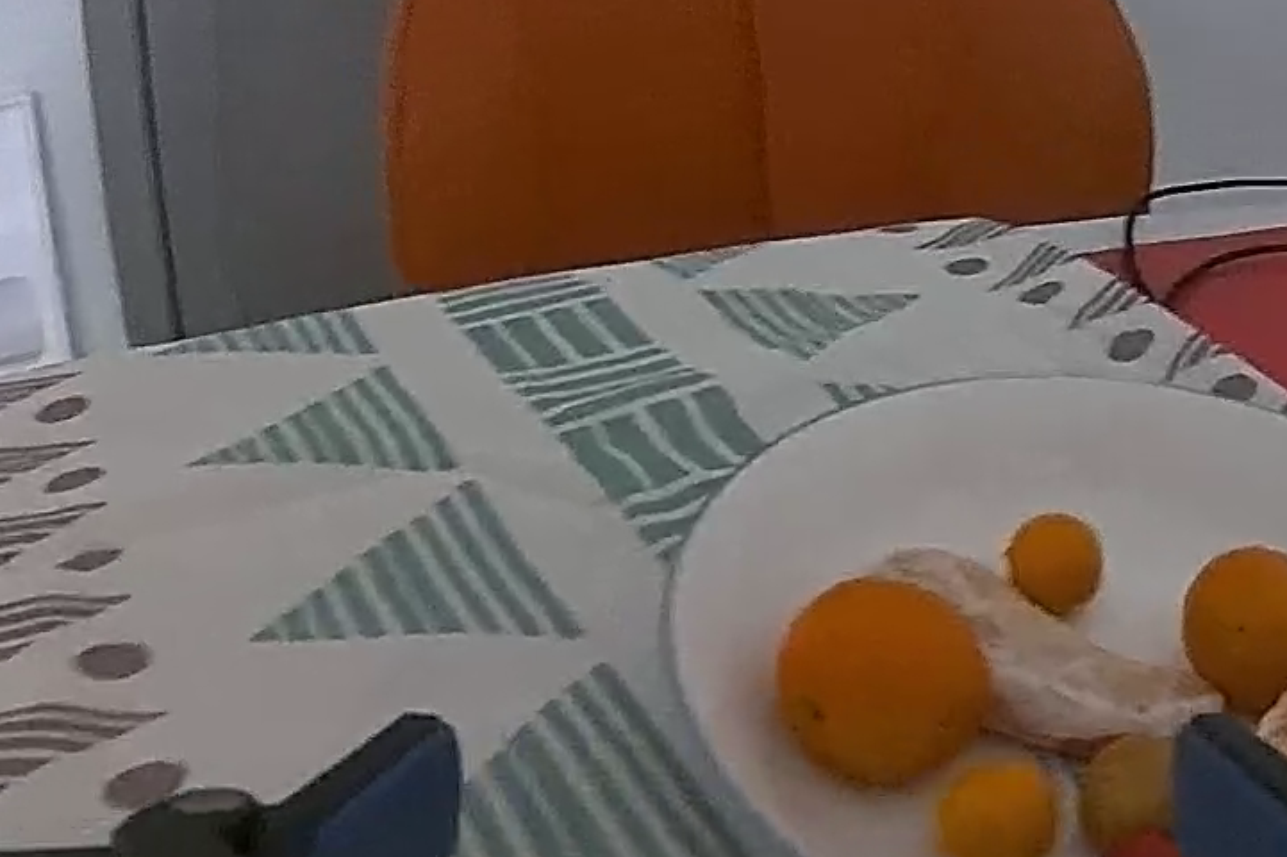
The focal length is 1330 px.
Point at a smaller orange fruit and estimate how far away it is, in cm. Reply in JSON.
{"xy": [998, 818], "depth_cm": 23.7}
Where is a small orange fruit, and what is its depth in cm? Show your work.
Location: (880, 665)
Opposite edges: (818, 598), (941, 762)
Size in pixels = √((941 − 818)² + (762 − 598)²) = 205 px
True size ≈ 4.1 cm
Distance = focal length × true size ÷ size in pixels = 1330 × 4.1 ÷ 205 = 26.6 cm
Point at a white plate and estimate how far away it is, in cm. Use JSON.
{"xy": [1177, 479], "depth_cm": 34.3}
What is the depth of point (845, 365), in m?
0.432
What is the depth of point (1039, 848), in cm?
23.9
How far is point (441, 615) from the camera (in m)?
0.308
